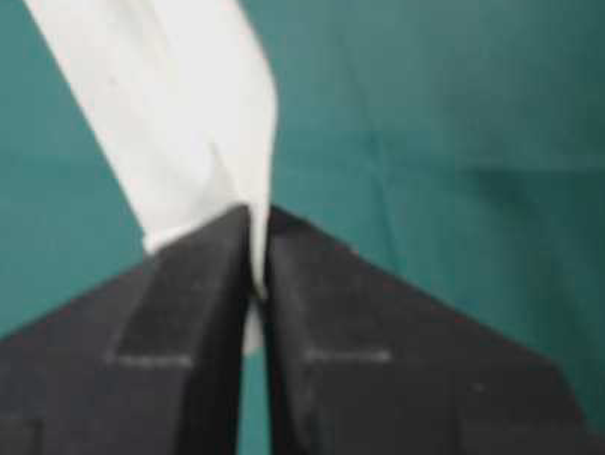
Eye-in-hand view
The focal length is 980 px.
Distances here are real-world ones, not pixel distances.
line length point (x=491, y=219) to point (x=455, y=238): 2.2 cm
point (x=478, y=241) range from camera: 43.6 cm
sensor-to-point (x=329, y=120) distance: 48.0 cm
camera range to point (x=491, y=219): 44.6 cm
range to point (x=455, y=238): 43.5 cm
